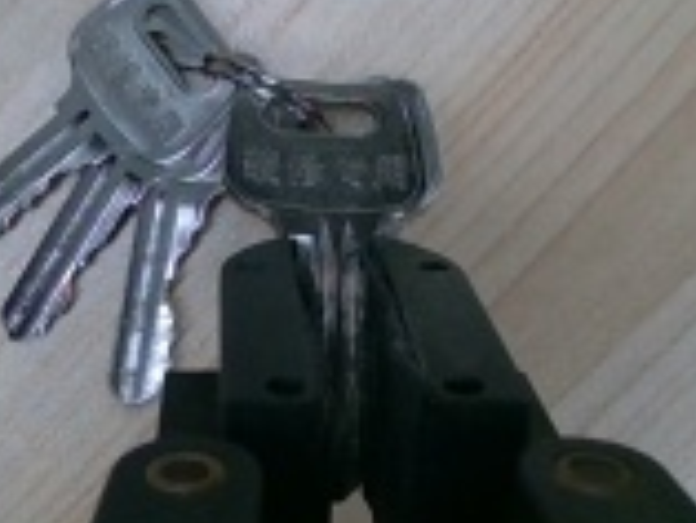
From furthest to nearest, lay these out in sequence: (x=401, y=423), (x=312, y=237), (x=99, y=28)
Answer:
1. (x=99, y=28)
2. (x=312, y=237)
3. (x=401, y=423)

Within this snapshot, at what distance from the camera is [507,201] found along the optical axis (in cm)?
14.1

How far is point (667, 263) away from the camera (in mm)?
143

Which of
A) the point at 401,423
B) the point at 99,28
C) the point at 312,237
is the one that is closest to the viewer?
the point at 401,423

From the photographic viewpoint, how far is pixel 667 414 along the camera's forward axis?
145mm

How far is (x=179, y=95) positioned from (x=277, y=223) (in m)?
0.031

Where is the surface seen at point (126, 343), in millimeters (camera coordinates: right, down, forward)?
(-32, 12, 138)

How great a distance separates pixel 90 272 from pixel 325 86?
44 mm

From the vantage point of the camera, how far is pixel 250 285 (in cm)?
9.7

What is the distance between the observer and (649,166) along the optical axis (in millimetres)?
142

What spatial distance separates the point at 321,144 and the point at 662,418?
0.225 ft

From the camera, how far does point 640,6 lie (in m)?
0.140

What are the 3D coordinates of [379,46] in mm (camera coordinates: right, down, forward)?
(4, -31, 138)

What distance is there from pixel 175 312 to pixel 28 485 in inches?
1.35

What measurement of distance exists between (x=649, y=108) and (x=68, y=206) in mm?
84

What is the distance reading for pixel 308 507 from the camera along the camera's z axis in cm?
8.1

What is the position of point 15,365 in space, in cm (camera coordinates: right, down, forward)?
(-4.9, 1.5, 13.8)

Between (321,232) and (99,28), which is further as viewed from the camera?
(99,28)

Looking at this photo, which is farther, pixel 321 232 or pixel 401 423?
pixel 321 232

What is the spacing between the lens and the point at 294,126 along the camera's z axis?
0.381 feet

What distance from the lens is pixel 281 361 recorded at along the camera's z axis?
0.085m

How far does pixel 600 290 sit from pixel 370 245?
0.048 m
